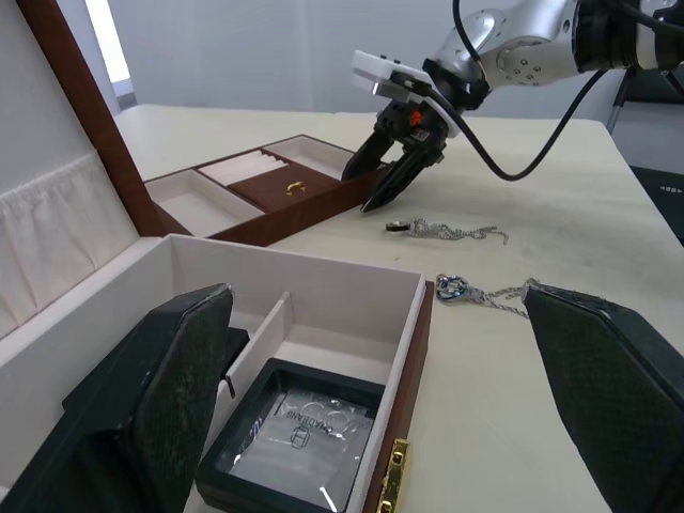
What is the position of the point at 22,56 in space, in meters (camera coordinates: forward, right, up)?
(0.222, -0.170, 0.105)

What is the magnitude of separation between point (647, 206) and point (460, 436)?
31.7 cm

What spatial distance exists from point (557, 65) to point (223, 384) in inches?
13.11

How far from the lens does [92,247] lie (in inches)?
10.05

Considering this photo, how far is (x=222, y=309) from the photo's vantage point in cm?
9.4

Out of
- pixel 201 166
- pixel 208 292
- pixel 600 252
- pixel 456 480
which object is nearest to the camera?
pixel 208 292

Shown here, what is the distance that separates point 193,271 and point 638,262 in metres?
0.320

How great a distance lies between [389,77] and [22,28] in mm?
234

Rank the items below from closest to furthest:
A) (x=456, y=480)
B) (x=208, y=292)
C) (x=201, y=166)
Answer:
1. (x=208, y=292)
2. (x=456, y=480)
3. (x=201, y=166)

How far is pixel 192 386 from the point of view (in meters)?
0.075

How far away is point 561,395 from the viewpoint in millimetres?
86

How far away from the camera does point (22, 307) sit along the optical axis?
0.217 metres

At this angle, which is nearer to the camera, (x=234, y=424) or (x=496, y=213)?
(x=234, y=424)

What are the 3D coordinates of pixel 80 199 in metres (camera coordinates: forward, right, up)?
(0.249, -0.156, 0.033)

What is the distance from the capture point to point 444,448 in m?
0.196

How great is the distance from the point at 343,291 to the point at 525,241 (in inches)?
7.29

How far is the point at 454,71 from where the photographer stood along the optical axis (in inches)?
14.26

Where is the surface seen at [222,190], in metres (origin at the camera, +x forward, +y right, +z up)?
(0.418, -0.118, 0.063)

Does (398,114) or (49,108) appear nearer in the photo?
(49,108)

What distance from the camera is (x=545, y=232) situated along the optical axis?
0.357 metres

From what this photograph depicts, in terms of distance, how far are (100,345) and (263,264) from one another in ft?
0.329

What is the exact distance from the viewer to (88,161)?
25.4 centimetres

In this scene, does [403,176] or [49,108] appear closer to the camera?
[49,108]
